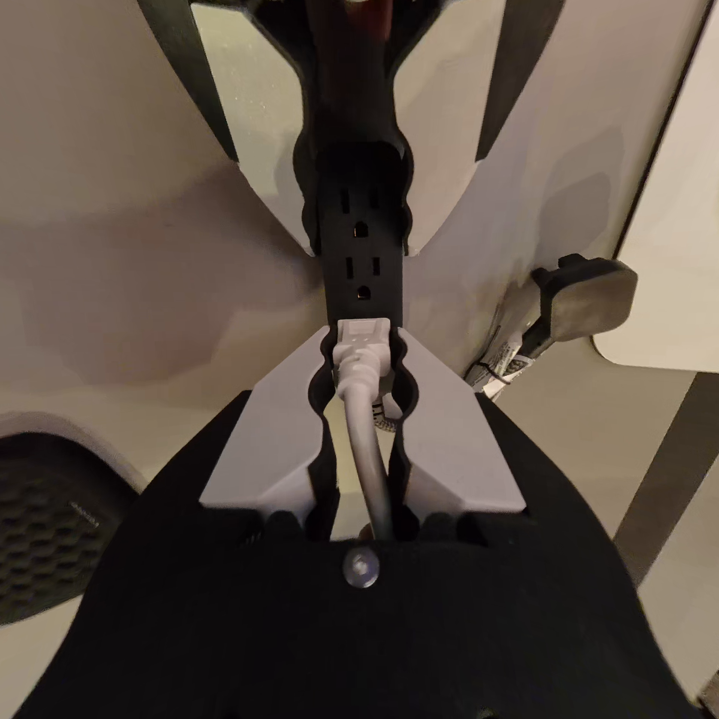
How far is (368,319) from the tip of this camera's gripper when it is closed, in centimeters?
1.4

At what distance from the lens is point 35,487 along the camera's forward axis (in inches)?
7.42

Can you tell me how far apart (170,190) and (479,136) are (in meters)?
0.145

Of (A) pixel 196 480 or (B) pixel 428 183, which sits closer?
(A) pixel 196 480

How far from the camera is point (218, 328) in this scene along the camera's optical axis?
0.579 ft

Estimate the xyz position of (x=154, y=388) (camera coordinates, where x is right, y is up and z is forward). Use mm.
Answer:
(-128, -18, 188)

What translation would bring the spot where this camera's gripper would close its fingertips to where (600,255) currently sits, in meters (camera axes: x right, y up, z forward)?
(0.134, 0.043, 0.016)

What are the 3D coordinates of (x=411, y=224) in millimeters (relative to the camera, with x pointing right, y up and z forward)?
(22, 57, 126)

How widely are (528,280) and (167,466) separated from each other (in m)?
0.188

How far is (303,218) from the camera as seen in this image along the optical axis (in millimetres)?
127

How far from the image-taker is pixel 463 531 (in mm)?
63

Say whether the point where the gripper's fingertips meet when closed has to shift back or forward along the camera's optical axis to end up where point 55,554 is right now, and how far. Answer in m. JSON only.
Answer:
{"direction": "forward", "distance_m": 0.054}

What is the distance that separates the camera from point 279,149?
102 millimetres

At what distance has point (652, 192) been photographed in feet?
0.505

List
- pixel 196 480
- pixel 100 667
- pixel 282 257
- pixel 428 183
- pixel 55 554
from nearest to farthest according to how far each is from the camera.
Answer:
pixel 100 667 < pixel 196 480 < pixel 428 183 < pixel 282 257 < pixel 55 554

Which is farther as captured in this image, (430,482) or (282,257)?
(282,257)

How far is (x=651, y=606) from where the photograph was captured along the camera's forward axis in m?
0.280

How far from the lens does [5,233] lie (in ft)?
0.508

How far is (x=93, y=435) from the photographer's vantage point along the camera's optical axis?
7.82 inches

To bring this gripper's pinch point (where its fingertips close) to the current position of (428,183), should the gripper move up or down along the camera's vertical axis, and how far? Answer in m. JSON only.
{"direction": "up", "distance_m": 0.049}

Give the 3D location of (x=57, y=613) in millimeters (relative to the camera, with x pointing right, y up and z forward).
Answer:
(-254, -214, 254)

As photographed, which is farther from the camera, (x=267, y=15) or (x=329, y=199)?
(x=329, y=199)

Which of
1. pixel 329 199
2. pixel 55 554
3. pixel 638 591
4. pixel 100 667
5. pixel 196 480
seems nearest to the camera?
pixel 100 667

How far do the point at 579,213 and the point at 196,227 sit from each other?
203mm

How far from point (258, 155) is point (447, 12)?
2.59 inches

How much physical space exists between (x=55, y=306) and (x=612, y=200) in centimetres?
30.7

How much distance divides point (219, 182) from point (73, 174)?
0.069 metres
